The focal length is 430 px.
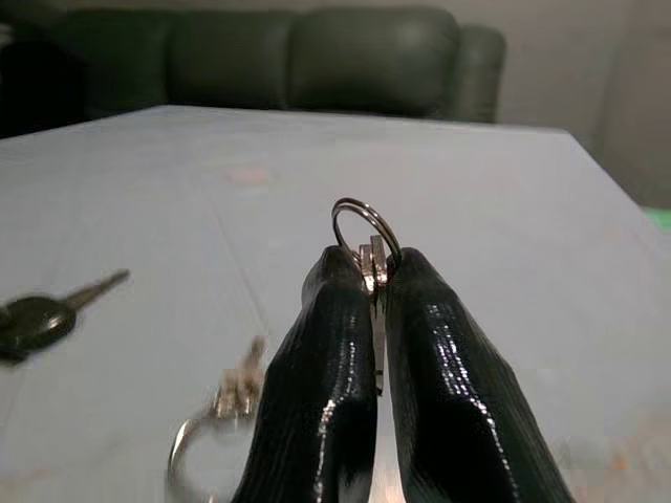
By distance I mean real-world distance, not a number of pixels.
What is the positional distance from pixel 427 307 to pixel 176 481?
0.357 feet

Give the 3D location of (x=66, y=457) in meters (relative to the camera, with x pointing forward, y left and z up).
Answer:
(0.140, 0.089, -0.070)

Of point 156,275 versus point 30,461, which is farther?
point 156,275

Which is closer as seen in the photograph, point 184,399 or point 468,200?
point 184,399

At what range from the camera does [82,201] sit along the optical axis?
0.352 metres

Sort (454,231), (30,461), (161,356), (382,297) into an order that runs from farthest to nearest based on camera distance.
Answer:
(454,231), (161,356), (30,461), (382,297)

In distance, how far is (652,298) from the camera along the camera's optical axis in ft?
0.757

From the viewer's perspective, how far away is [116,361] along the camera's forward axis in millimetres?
180

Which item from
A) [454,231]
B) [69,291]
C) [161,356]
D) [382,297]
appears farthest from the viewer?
[454,231]

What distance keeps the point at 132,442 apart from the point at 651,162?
122.1 centimetres

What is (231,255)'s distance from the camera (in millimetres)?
267

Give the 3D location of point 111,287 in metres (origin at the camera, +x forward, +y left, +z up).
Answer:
(0.231, 0.122, -0.023)

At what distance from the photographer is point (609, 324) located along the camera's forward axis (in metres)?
0.209

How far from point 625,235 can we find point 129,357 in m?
0.331

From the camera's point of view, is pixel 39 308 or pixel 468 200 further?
pixel 468 200

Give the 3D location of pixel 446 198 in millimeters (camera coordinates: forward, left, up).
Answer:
(370, -97, 42)

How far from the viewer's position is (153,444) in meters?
0.144

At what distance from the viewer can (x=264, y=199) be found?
0.359 meters

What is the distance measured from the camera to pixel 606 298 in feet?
0.757

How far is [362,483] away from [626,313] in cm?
21.2

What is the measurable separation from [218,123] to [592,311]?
61.9 cm

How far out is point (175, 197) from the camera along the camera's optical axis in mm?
362

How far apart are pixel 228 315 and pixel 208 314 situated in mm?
10
